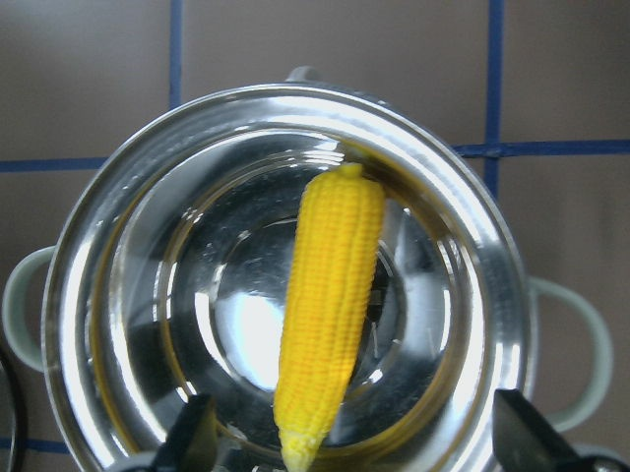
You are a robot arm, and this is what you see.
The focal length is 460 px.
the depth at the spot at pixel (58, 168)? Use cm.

38.1 cm

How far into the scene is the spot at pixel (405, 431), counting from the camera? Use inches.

9.5 in

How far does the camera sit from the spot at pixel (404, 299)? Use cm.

28.6 cm

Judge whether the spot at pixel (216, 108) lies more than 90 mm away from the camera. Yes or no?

Yes

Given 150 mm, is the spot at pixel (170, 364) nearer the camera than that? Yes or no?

No

